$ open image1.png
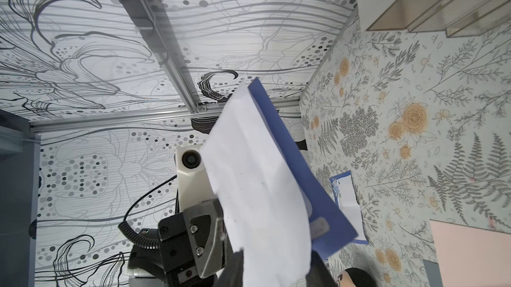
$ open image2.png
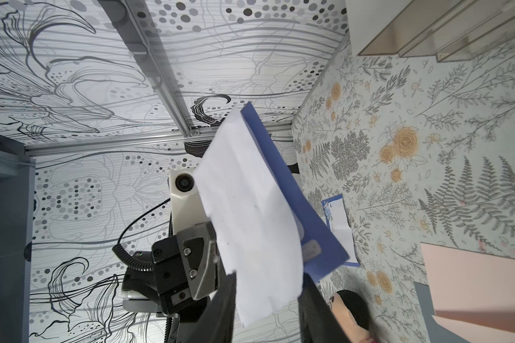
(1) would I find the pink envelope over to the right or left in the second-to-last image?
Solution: right
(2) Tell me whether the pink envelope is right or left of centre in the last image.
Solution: right
